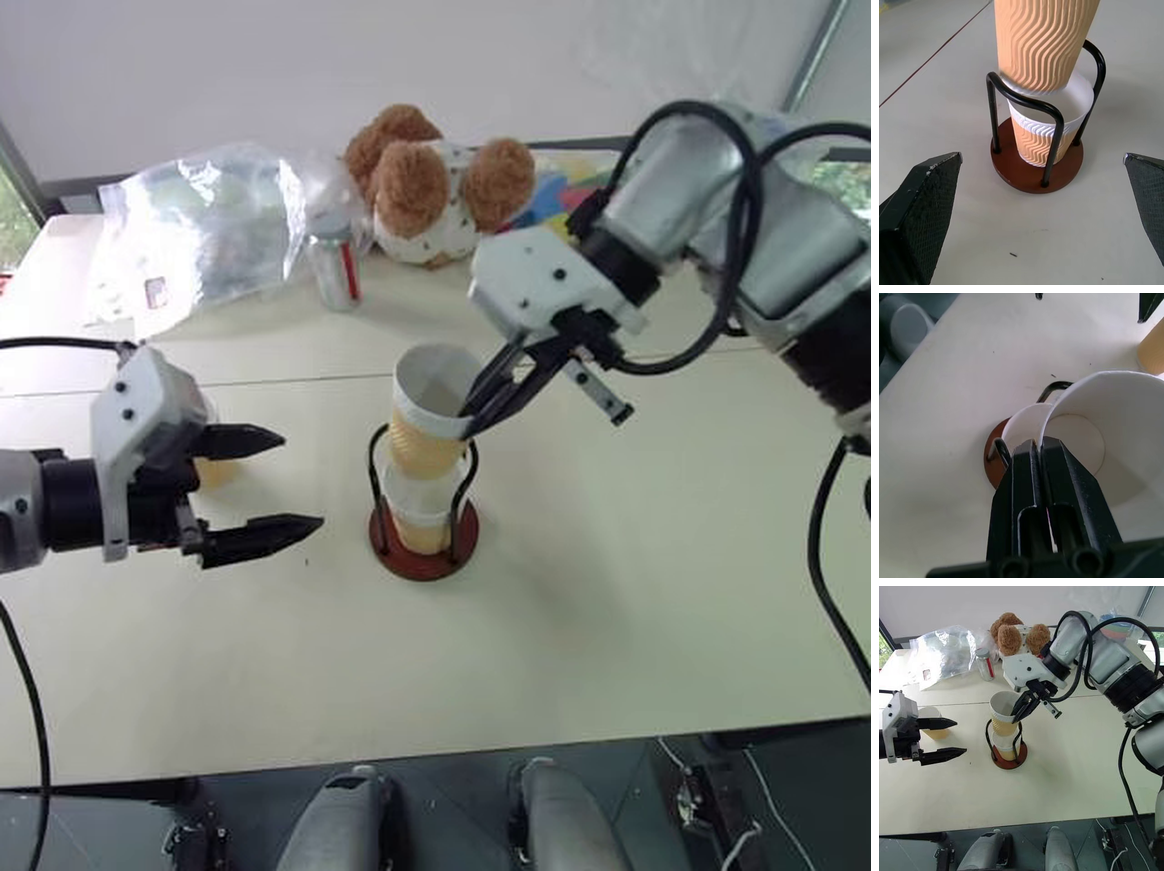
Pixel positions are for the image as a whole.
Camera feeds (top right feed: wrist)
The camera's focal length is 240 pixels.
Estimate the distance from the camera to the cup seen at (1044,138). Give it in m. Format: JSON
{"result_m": 0.186}

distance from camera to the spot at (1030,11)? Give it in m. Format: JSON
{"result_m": 0.114}

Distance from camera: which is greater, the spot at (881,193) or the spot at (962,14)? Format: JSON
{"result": "spot at (962,14)"}

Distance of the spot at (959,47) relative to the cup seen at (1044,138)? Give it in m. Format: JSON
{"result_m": 0.245}

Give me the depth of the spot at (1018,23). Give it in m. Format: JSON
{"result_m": 0.121}

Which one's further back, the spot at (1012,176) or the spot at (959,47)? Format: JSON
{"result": "spot at (959,47)"}

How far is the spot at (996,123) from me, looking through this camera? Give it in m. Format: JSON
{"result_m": 0.211}

